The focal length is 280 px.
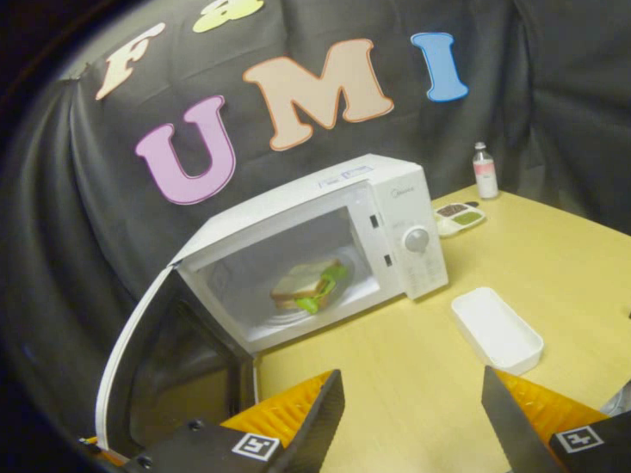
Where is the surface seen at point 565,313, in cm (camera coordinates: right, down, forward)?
(35.3, 12.5, 25.8)

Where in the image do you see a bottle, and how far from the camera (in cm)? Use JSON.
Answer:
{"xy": [485, 171], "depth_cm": 63.1}

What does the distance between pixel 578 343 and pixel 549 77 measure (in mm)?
1026

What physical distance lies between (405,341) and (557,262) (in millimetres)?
331

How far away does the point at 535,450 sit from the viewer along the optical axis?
39 mm

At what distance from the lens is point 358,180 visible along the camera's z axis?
1.292 feet

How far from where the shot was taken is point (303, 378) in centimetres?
39.5

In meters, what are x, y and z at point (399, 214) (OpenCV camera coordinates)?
(0.120, -0.037, 0.379)

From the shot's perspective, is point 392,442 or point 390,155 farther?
point 390,155

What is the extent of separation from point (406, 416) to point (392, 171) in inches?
15.07

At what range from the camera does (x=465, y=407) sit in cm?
22.9

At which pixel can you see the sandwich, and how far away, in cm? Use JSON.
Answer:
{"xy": [306, 285], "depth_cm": 48.9}

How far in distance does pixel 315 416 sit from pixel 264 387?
1.295ft

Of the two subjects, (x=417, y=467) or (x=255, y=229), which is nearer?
(x=417, y=467)

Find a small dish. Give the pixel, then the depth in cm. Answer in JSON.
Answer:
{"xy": [459, 217], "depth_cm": 63.2}

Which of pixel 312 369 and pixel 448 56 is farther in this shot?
pixel 448 56

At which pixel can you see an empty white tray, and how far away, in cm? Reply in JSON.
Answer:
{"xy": [496, 328], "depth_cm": 29.1}

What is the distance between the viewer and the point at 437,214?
69.1cm

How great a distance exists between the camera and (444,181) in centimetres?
79.3

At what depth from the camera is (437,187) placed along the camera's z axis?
79.7cm

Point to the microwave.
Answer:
[338,228]

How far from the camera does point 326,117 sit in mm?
688
